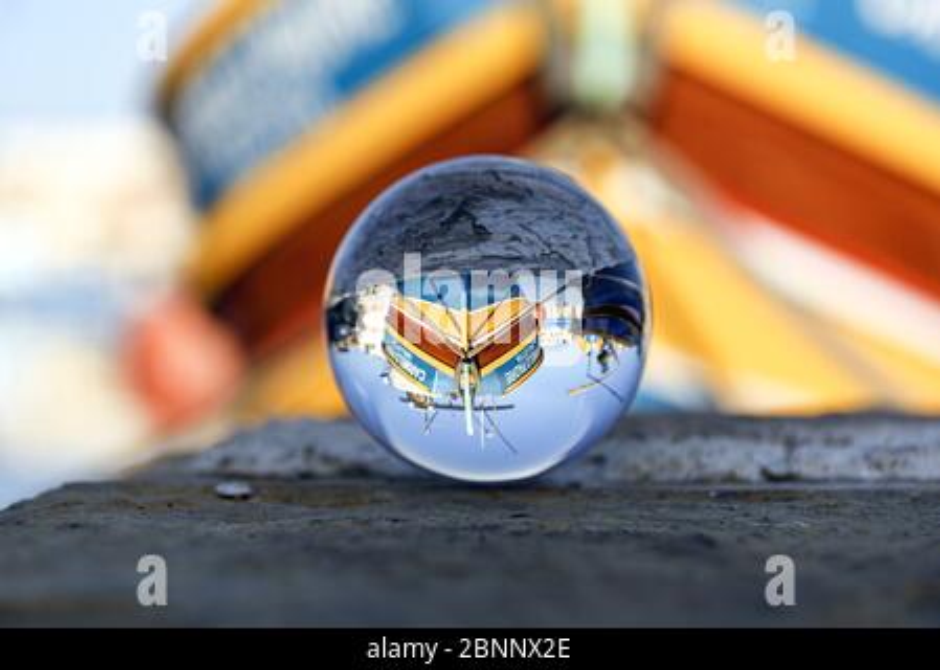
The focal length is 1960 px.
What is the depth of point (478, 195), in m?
0.49
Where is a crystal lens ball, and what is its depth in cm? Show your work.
Position in the image: (488, 321)
Edges: (375, 199), (597, 438)
Apparent span = √((597 − 375)² + (438 − 199)²) = 326 px
Physical span ≈ 8.0 cm
Distance = focal length × physical span / apparent span = 1960 × 8.0 / 326 = 48.1 cm
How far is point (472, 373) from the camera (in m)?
0.47
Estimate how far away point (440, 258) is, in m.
0.47
